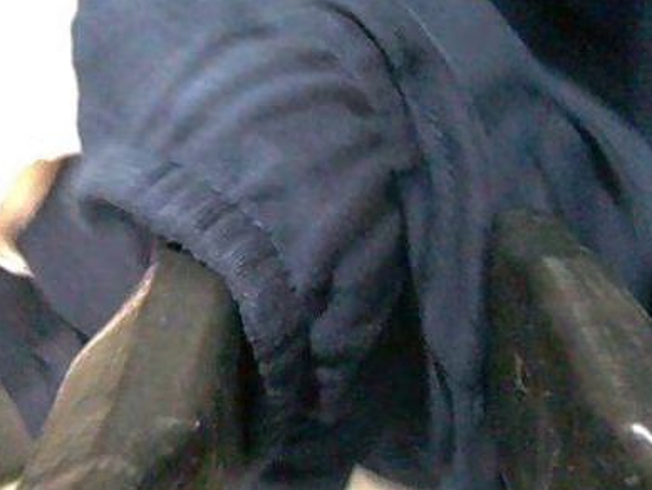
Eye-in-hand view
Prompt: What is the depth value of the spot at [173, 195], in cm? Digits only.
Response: 7.1

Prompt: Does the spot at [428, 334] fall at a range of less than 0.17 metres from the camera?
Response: Yes.

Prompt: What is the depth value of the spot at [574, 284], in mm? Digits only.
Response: 70

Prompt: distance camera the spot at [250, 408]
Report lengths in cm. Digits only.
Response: 7.1

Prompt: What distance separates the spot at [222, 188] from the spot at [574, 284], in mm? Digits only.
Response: 38

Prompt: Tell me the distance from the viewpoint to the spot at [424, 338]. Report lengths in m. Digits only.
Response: 0.085

